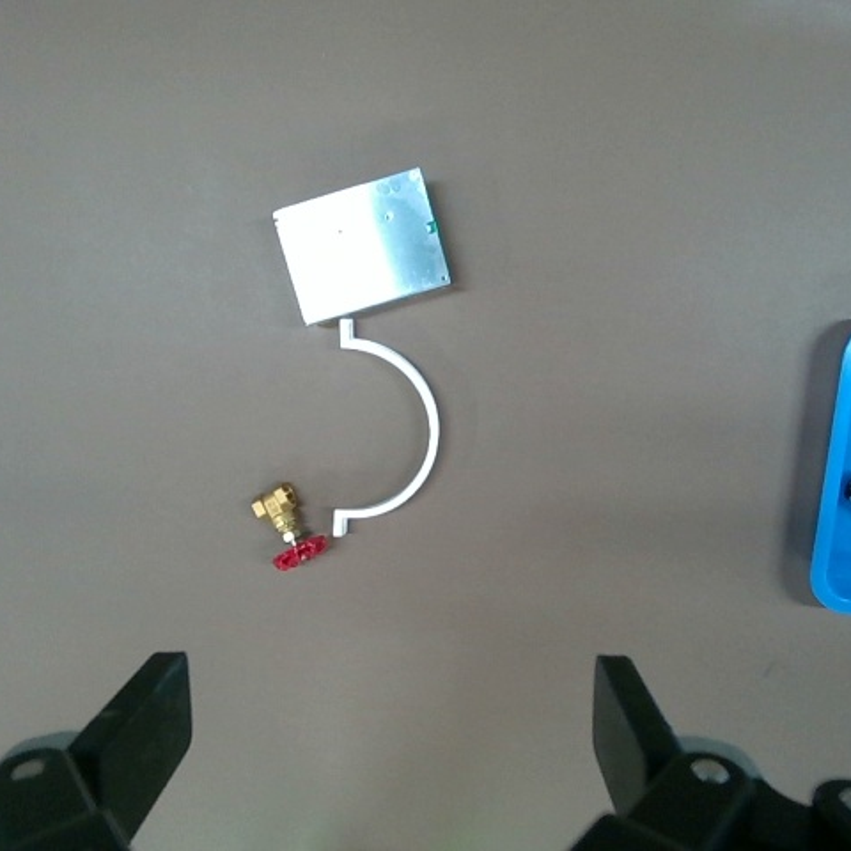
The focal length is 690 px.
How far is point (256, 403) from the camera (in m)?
0.640
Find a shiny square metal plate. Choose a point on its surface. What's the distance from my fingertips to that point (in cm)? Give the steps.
Where the fingertips would meet: at (391, 692), depth ≈ 16.4 cm
Shiny square metal plate: at (360, 243), depth ≈ 57.7 cm
Ahead = object depth - fingertip depth = 57.7 - 16.4 = 41.3 cm
Right of the fingertips ≈ -5.2 cm
Down from the fingertips ≈ -22.1 cm
Straight-line distance = sqrt(ahead^2 + right^2 + down^2) = sqrt(41.3^2 + (-5.2)^2 + (-22.1)^2) = 47.1 cm
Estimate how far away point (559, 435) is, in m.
0.630
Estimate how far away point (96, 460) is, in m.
0.657
